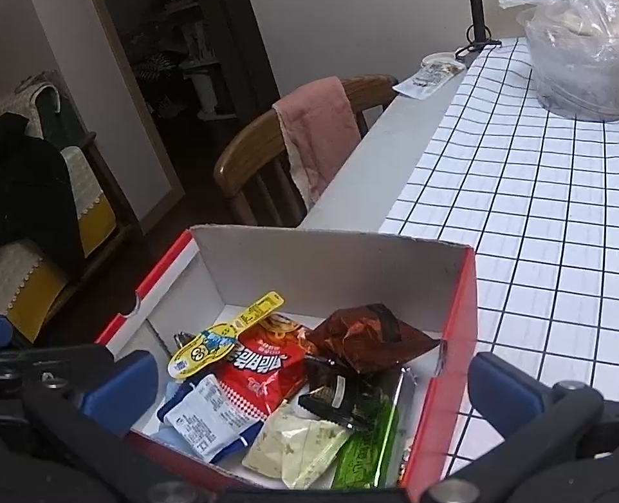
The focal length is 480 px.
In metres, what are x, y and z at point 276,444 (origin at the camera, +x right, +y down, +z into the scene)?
(-0.024, 0.140, 0.330)

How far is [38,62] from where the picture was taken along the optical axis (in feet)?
5.51

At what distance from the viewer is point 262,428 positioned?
0.36 m

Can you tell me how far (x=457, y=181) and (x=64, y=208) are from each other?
1.49 m

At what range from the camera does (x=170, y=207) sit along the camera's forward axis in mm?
2305

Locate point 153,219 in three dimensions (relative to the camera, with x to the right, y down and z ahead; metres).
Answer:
(-0.740, -0.148, 2.189)

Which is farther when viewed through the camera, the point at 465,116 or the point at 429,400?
the point at 465,116

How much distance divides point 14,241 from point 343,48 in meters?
1.30

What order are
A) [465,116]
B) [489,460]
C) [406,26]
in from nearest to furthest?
[489,460], [465,116], [406,26]

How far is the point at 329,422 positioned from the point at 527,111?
0.60m

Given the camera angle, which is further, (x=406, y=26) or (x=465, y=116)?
(x=406, y=26)

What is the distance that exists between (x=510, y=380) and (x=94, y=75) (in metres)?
2.12

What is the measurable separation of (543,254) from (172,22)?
11.035 ft

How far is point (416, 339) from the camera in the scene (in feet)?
1.16

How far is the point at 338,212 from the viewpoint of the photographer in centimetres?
60.5

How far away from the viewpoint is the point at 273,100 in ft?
9.69

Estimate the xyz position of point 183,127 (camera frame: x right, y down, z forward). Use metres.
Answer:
(-0.899, -0.877, 3.261)

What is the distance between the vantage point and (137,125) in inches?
81.55

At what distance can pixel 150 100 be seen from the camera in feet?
10.69

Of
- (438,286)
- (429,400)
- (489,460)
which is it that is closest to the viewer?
(489,460)

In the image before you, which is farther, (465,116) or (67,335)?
(67,335)

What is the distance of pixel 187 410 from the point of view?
371mm

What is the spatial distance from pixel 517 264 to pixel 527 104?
0.40 m
